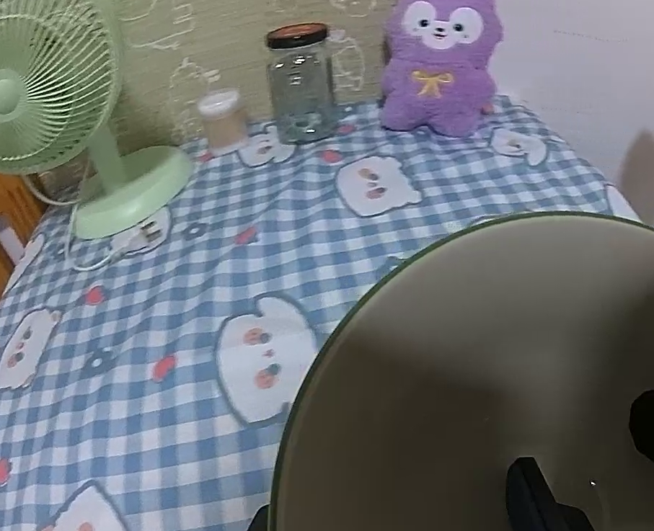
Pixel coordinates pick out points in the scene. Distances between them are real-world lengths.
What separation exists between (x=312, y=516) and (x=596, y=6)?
73.9 cm

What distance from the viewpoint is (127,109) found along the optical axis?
55.9cm

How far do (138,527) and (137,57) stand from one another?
0.543 meters

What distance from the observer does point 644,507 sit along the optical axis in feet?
0.301

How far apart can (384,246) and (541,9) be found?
1.517 ft

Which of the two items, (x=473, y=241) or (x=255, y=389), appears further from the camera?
(x=255, y=389)

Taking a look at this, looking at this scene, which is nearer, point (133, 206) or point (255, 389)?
point (255, 389)

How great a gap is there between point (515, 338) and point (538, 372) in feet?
0.047

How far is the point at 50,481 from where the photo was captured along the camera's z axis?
25.7cm

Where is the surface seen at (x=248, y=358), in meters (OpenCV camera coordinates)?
(-0.057, 0.064, 0.309)

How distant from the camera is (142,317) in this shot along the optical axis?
0.360m

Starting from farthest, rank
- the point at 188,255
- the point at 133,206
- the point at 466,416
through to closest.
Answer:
the point at 133,206 > the point at 188,255 > the point at 466,416

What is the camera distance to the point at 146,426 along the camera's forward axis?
28.1cm

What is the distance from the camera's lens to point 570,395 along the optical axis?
0.350 feet

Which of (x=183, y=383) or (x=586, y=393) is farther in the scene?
(x=183, y=383)

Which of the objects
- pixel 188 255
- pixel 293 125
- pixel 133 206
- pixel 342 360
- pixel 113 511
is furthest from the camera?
pixel 293 125

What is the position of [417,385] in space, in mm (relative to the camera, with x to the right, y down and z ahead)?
(20, 27, 96)

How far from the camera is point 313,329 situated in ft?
1.047

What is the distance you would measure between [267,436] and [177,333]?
4.86 inches

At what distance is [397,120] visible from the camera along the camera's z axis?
52.3 cm

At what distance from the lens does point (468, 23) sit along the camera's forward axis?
45.2 centimetres

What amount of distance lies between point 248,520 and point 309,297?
173mm

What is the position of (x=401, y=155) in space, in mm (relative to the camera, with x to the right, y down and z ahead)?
(79, -124, 484)
